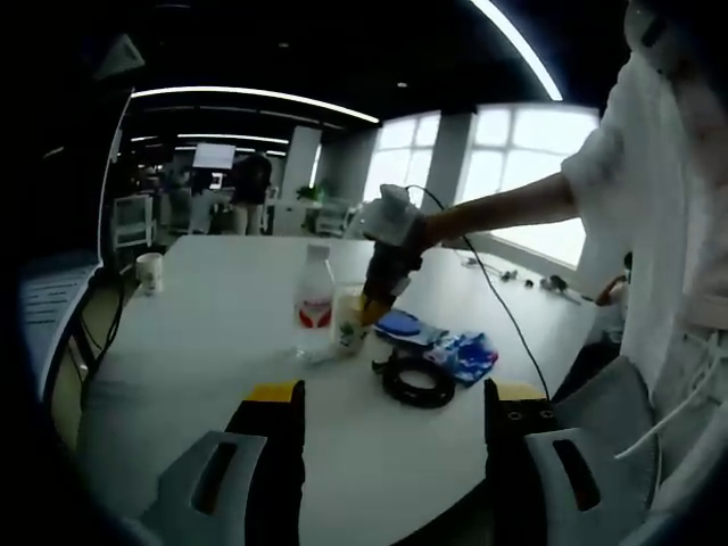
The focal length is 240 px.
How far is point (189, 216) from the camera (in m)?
2.041
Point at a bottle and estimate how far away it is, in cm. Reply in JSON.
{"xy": [314, 290], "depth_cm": 30.3}
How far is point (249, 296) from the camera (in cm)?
47.7
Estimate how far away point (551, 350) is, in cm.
51.3
